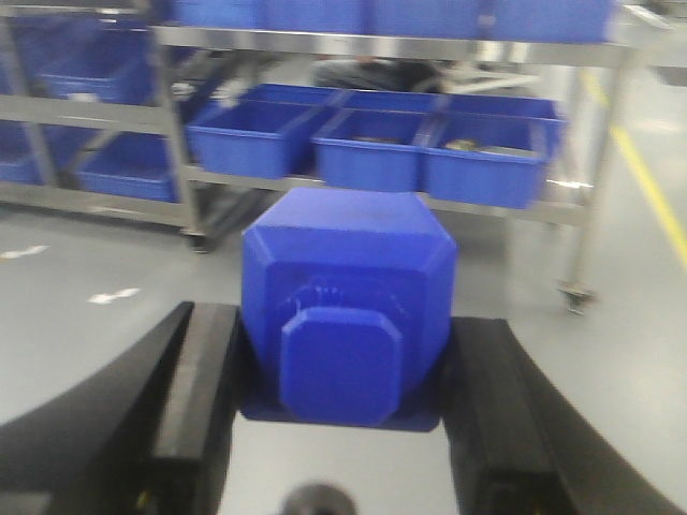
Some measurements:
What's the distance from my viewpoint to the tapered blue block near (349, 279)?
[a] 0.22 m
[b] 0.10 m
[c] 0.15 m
b
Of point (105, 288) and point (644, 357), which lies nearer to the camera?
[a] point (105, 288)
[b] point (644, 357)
b
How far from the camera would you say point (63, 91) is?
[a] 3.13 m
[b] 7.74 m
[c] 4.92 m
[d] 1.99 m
d
